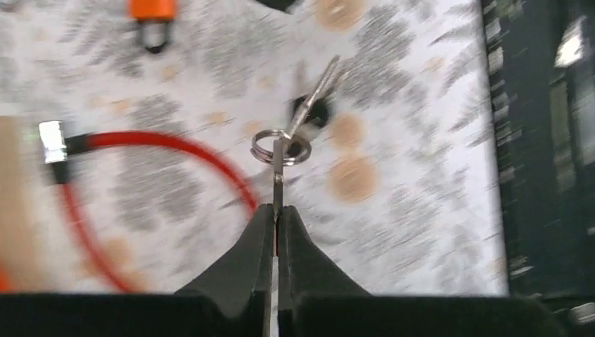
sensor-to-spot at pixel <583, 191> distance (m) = 0.34
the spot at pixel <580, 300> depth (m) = 0.35
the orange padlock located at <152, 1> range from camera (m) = 0.36
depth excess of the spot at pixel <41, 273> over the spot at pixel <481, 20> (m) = 0.08
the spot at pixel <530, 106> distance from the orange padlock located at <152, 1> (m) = 0.33
